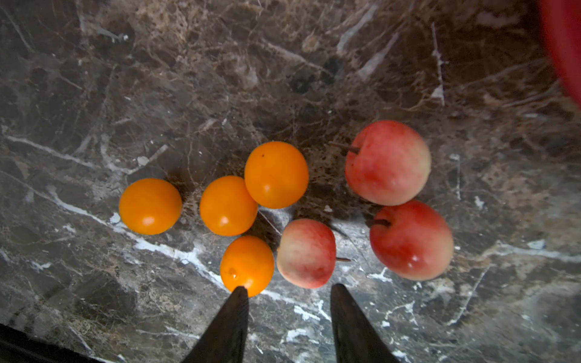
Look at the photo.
Which half of the frame is the worse place to drop a tool that must not touch the glossy pink-red fruit seen at (412, 246), left or right? right
If a zoomed-in crop is centered on the small glossy fruit seen at (228, 208) and I want it on the glossy pink-red fruit seen at (412, 246) instead, which way do I slide the crop, left or right? right
